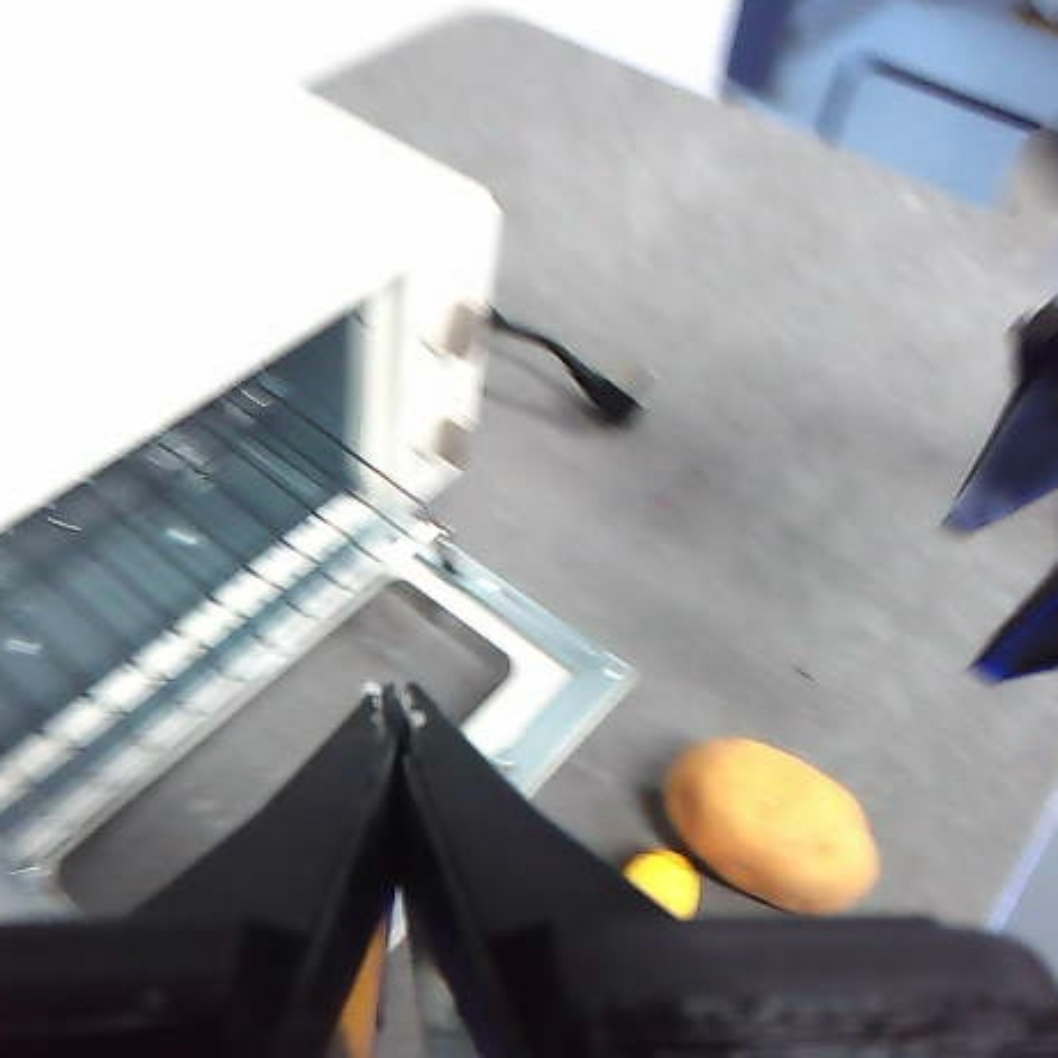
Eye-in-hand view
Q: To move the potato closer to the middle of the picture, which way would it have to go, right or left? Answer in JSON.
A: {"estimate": "left"}
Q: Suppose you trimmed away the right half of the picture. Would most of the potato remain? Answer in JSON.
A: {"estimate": "no"}
